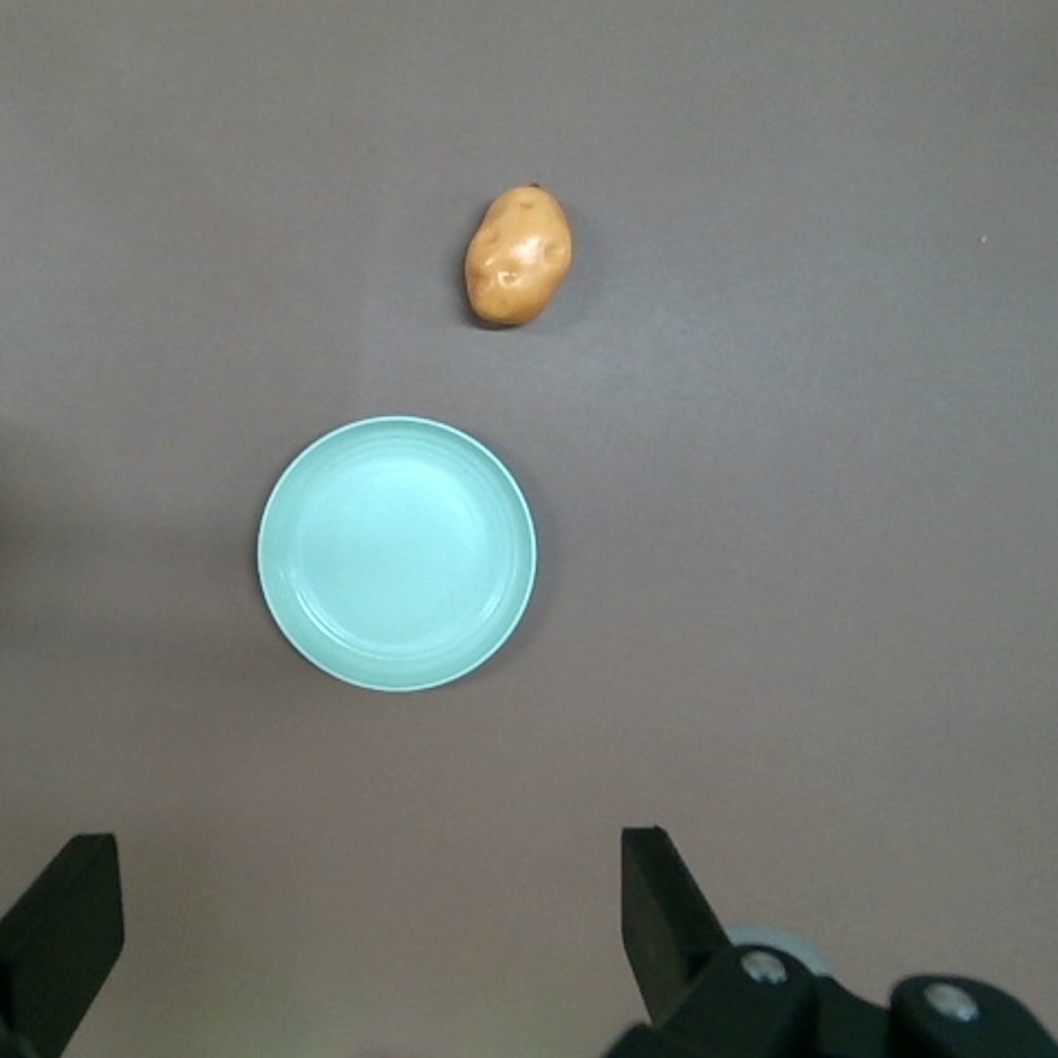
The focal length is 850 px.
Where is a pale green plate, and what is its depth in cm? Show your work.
Location: (397, 552)
Opposite edges: (256, 554), (536, 554)
Apparent size = 536 - 256 = 280 px
Physical size: about 19.9 cm
Depth = focal length * physical size / apparent size = 850 * 19.9 / 280 = 60.4 cm
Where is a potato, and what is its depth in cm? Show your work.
Location: (516, 256)
Opposite edges: (486, 323), (550, 194)
Apparent size = sqrt((550 - 486)^2 + (323 - 194)^2) = 144 px
Physical size: about 9.2 cm
Depth = focal length * physical size / apparent size = 850 * 9.2 / 144 = 54.3 cm
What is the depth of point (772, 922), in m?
0.664
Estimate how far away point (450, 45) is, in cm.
58.4
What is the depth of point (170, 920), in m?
0.665
